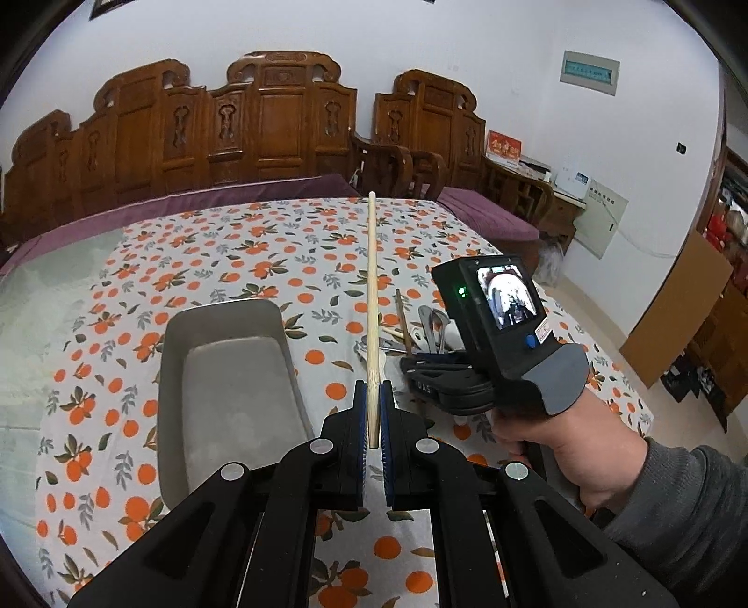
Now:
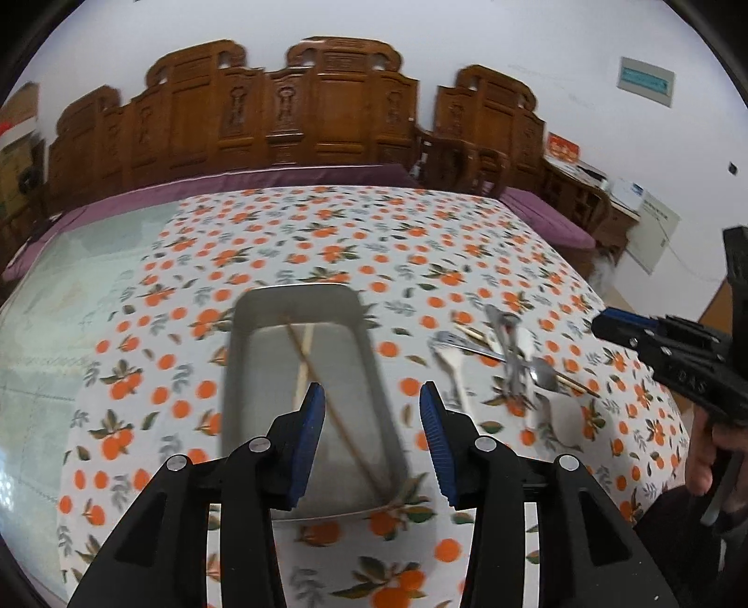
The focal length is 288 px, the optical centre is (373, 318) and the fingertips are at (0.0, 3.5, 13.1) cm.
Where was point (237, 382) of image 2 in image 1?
[176, 400]
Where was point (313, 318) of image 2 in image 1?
[242, 333]
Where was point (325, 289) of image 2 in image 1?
[248, 305]
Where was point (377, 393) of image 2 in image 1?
[301, 401]
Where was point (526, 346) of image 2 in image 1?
[455, 341]
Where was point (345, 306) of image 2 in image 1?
[268, 320]
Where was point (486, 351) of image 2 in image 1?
[413, 349]
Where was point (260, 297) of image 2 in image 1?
[189, 317]
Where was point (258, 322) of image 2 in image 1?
[192, 341]
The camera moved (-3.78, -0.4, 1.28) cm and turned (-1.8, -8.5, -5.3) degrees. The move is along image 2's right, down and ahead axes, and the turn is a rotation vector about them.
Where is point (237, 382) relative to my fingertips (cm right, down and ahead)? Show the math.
Same point in image 1: (176, 400)
Lens distortion: too large to triangulate
Depth: about 22.7 cm
Right of the camera: about -11.9 cm
Down from the camera: about 5.6 cm
Offset = (right, down, depth) - fingertips = (-11.9, 5.6, 22.7) - (0.0, 3.5, 13.1) = (-11.9, 2.1, 9.6) cm
Would the fingertips close on that exact spot? no
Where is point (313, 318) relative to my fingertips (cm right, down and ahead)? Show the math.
Same point in image 1: (242, 333)
Lens distortion: too large to triangulate
Depth: about 30.8 cm
Right of the camera = (x - centre x) * depth / focal length = (313 - 373) * 30.8 / 288 = -6.4 cm
Down from the camera = (y - centre y) * depth / focal length = (318 - 318) * 30.8 / 288 = 0.0 cm
Offset = (right, down, depth) - fingertips = (-6.4, 0.0, 30.8) - (0.0, 3.5, 13.1) = (-6.4, -3.5, 17.7) cm
Would the fingertips close on that exact spot? no
